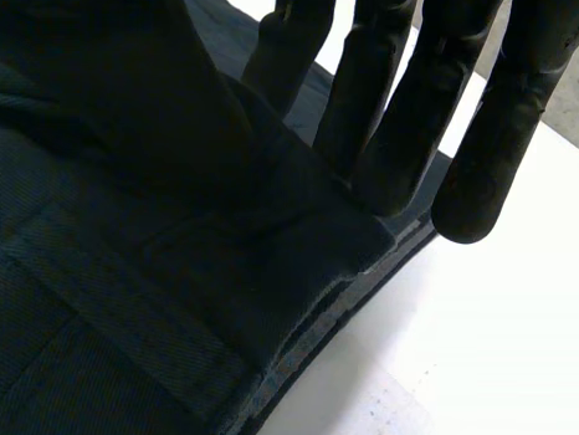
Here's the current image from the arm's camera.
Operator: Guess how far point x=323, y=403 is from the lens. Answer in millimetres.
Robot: 174 mm
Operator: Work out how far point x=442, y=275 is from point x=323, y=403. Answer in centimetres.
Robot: 11.6 cm
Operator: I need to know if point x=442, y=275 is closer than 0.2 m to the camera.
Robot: no
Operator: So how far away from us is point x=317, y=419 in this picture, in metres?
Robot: 0.168 m
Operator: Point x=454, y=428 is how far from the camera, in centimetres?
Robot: 18.7 cm
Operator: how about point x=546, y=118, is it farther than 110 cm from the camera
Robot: no
